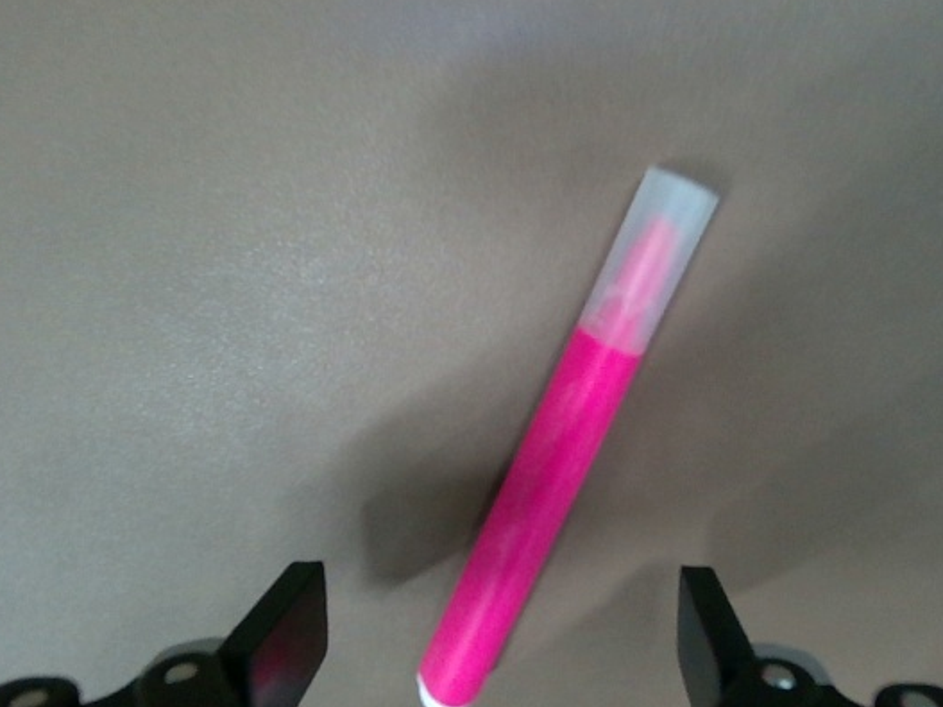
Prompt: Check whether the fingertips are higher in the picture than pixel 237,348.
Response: no

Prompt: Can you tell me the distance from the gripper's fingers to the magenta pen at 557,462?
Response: 3.5 cm

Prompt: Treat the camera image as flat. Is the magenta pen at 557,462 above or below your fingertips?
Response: above

